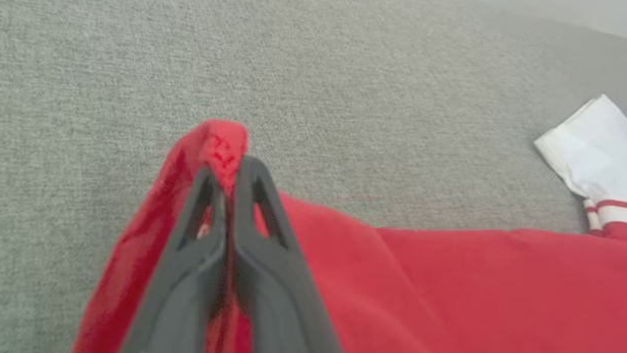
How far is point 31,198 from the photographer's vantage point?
0.128 meters

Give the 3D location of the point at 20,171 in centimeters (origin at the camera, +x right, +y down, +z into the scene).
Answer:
(-8.6, -0.1, 13.0)

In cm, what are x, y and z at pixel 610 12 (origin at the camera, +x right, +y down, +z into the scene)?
(41.7, -23.3, 74.9)

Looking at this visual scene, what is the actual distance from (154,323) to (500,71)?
339mm

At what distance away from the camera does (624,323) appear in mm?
232

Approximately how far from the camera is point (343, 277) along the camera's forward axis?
0.167 m

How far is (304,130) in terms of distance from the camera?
20.7cm

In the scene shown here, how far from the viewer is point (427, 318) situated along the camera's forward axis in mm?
178

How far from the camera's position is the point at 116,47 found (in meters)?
0.177

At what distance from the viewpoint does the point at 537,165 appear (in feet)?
0.970

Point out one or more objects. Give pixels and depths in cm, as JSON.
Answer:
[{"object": "jersey", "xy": [487, 341], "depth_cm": 18.8}]

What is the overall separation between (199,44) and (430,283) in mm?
134

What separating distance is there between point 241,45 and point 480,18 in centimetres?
25.8

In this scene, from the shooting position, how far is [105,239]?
0.134 m

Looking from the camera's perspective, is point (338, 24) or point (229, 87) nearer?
point (229, 87)

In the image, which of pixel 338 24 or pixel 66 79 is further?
pixel 338 24

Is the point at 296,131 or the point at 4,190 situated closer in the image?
the point at 4,190
